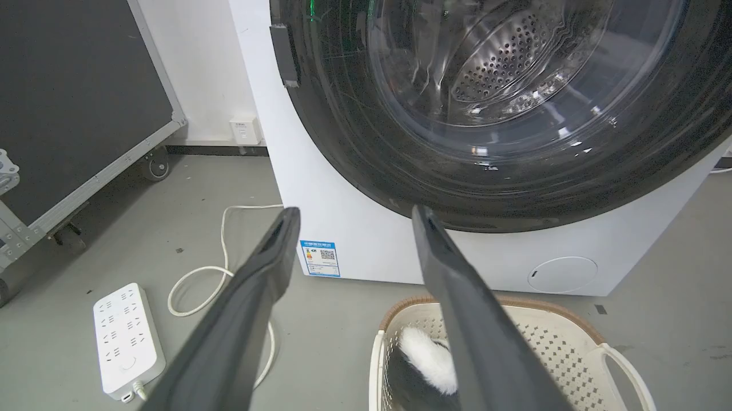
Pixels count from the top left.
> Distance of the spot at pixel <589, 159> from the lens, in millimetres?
It's roughly 318 millimetres from the lens.
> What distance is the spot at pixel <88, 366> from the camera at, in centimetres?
About 49 centimetres.
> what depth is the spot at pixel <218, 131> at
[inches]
41 inches.
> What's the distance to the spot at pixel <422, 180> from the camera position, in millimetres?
Approximately 373 millimetres.
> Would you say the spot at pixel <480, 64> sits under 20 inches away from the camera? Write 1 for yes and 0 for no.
1
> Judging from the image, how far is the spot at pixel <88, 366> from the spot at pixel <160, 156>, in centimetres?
approx 71 centimetres
